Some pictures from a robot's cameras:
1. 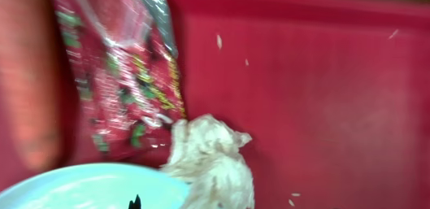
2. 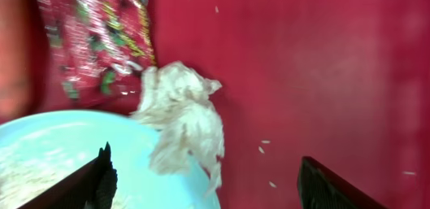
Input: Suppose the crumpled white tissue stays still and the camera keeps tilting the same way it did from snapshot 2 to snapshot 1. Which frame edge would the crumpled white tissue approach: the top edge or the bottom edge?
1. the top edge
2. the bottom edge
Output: 2
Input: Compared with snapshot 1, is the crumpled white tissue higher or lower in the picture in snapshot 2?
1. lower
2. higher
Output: 2
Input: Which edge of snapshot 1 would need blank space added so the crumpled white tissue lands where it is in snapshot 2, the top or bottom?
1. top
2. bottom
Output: 2
